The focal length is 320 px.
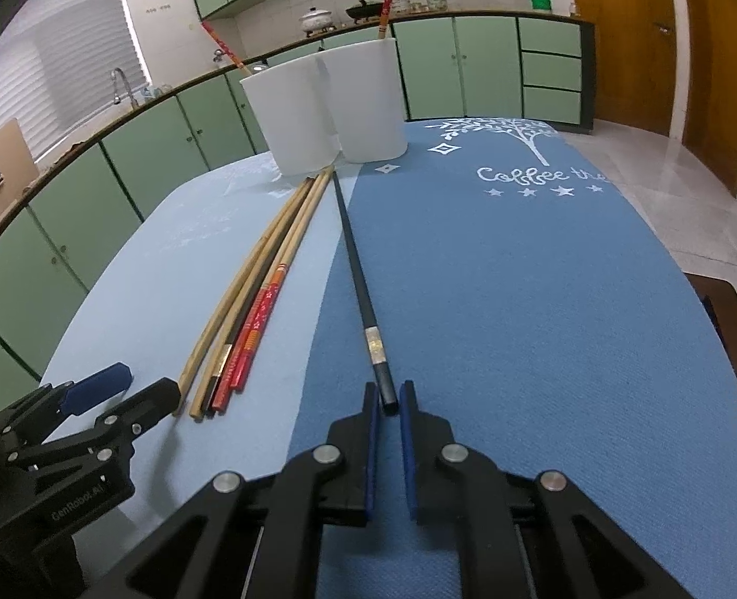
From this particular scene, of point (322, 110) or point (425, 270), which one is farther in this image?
point (322, 110)

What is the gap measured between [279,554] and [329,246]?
188 millimetres

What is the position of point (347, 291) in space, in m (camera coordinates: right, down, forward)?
(-0.012, -0.005, 0.177)

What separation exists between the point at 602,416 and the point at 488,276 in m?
0.092

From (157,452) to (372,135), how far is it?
30.2 cm

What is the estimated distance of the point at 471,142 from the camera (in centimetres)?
29.0

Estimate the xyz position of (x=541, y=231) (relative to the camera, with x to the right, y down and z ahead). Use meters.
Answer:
(0.107, -0.043, 0.176)

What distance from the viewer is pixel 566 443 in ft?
0.309

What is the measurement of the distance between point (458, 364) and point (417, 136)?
289 mm

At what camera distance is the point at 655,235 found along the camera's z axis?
0.151 metres

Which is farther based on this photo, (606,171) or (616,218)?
(606,171)

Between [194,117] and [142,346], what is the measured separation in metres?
1.713

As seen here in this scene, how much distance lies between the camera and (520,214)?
0.632 feet

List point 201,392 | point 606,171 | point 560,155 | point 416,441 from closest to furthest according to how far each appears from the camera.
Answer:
1. point 416,441
2. point 201,392
3. point 560,155
4. point 606,171

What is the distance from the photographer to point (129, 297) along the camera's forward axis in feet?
0.815

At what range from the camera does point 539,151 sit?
25.6cm

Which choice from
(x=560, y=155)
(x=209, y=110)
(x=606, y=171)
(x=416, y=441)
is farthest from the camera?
(x=209, y=110)

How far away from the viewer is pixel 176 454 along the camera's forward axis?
0.421ft

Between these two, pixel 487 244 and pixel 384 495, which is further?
pixel 487 244

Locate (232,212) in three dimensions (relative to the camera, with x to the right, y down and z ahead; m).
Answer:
(-0.138, -0.089, 0.296)

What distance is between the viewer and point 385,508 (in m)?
0.096

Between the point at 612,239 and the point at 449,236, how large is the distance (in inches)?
4.31

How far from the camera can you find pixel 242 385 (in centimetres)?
14.8
